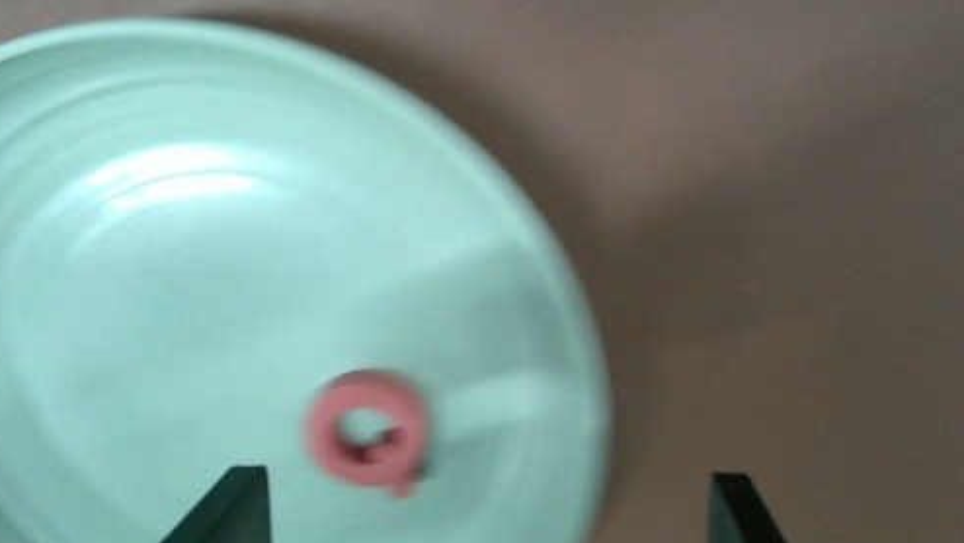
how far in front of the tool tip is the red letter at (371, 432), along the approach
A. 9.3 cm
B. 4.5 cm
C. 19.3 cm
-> B
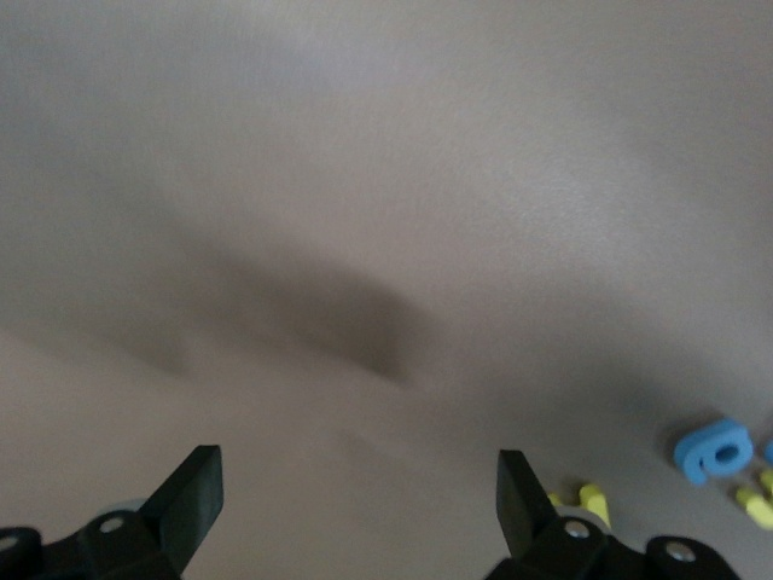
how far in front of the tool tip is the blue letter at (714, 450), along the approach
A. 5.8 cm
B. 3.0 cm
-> A
